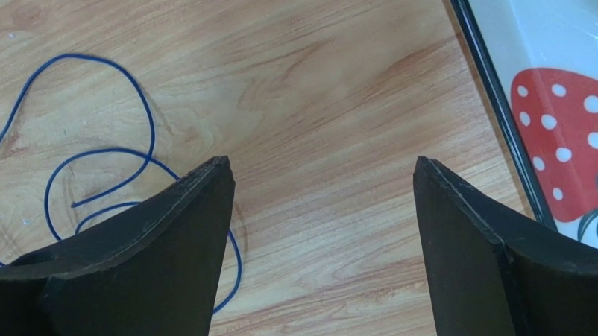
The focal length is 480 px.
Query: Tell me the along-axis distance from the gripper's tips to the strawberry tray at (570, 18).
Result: Looks like 81 mm.
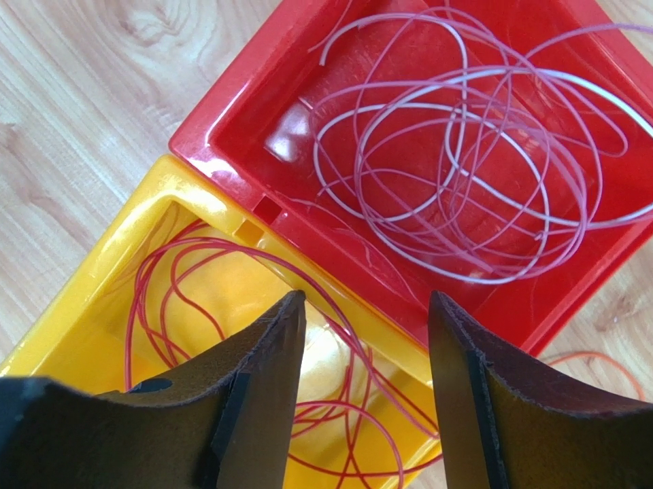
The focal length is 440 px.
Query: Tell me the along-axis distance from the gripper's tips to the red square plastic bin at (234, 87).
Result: Looks like 37 mm.
